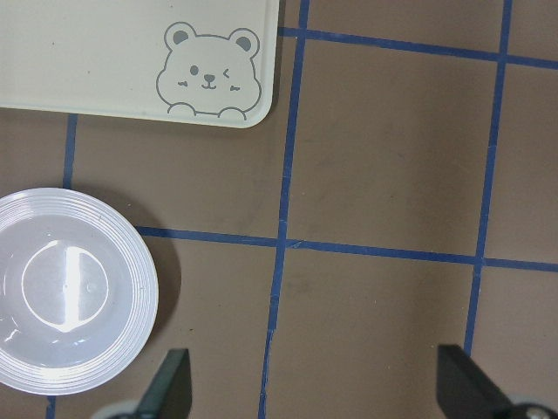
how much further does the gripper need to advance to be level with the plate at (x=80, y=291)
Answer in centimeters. about 29.1 centimeters
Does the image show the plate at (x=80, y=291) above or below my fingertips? above
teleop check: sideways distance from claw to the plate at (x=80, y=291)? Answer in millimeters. 239 millimeters to the left
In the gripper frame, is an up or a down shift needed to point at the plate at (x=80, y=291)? down
